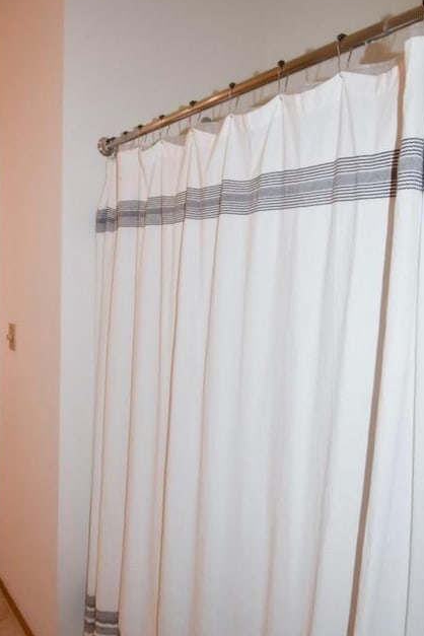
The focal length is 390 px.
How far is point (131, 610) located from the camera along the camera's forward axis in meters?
1.25

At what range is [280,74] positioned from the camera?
2.92 feet

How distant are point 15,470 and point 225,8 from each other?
2.24m

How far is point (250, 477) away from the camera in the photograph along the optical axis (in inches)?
37.8

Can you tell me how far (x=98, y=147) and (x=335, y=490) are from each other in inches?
49.9

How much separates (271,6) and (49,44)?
1.19 m

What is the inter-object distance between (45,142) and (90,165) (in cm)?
20

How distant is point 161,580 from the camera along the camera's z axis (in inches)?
44.0

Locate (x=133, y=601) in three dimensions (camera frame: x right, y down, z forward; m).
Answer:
(-0.26, 0.91, 1.24)

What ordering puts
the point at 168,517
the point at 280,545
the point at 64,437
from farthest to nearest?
the point at 64,437 → the point at 168,517 → the point at 280,545

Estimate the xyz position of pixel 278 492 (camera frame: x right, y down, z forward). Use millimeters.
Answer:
(144, 395, 912)

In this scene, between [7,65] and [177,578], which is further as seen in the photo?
[7,65]

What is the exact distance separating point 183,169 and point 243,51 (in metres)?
1.13

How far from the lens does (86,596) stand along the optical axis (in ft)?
4.69

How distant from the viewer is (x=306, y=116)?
850 mm

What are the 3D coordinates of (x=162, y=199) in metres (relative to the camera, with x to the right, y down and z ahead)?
(-0.15, -0.36, 1.15)

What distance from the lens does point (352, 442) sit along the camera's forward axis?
2.64 feet

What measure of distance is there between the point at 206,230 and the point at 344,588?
0.85 m

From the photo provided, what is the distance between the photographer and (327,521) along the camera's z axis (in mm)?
814

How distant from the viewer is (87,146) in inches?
51.9

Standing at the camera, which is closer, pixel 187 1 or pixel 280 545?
pixel 280 545

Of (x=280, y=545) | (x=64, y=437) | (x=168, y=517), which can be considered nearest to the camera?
(x=280, y=545)
